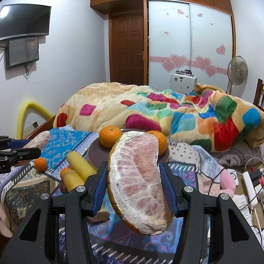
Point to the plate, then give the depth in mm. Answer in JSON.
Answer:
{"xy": [94, 156], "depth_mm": 284}

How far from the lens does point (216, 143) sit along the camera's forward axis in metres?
0.46

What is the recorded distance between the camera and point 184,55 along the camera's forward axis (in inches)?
62.81

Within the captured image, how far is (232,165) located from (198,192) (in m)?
0.61

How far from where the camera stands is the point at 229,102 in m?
0.49

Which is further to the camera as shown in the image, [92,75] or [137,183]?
[92,75]

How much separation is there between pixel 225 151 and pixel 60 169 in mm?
630

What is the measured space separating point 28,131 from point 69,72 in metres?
1.03

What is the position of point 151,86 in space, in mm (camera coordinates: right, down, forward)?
(321, -779, 2025)

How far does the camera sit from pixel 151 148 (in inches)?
4.97

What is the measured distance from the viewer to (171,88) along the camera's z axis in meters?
1.65

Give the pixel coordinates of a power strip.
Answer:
(251, 187)

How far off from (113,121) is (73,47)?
1.75m

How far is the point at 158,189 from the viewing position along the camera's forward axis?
9.5 cm

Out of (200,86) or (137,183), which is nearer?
(137,183)

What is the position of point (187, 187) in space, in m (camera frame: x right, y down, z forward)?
(0.038, 0.038, 0.073)

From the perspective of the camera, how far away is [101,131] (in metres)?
0.32

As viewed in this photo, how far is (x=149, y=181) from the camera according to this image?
100mm

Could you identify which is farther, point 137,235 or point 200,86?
point 200,86
